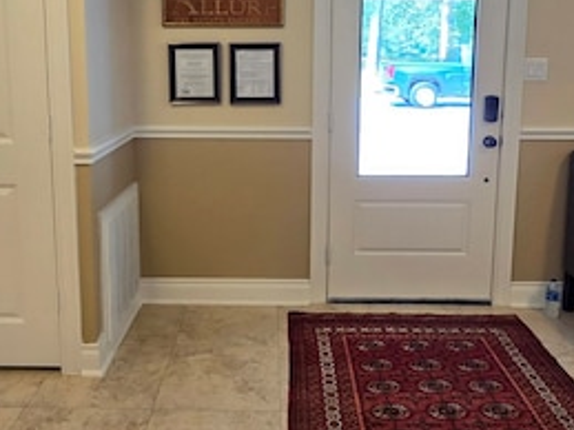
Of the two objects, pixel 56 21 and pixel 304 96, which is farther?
pixel 304 96

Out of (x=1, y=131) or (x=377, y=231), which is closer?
(x=1, y=131)

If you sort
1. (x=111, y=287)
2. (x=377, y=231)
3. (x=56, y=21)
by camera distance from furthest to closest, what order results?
(x=377, y=231) → (x=111, y=287) → (x=56, y=21)

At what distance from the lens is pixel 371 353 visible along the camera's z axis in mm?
2919

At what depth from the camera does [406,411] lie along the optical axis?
2517mm

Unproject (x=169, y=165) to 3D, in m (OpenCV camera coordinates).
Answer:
(-0.65, -0.29, 3.20)

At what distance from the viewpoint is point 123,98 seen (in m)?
2.89

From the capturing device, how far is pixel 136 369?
2.76 metres

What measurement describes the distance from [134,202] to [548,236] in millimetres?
2218

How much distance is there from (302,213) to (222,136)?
61 centimetres

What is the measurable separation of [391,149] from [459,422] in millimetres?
1364

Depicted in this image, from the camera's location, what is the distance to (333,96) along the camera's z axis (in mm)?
3108

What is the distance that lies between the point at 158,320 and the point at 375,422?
1284 millimetres

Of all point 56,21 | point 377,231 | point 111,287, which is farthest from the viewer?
point 377,231

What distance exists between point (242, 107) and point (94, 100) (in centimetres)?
90

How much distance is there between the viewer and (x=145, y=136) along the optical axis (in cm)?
314

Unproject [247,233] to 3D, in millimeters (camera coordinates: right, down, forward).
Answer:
(-231, 79, 3327)

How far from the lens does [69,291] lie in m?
2.59

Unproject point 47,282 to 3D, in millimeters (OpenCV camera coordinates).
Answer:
(-1035, 273, 2580)

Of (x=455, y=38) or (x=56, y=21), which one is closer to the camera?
(x=56, y=21)

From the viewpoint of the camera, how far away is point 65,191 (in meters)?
2.46

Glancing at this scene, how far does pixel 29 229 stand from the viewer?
8.21ft

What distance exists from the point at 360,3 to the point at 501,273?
165cm
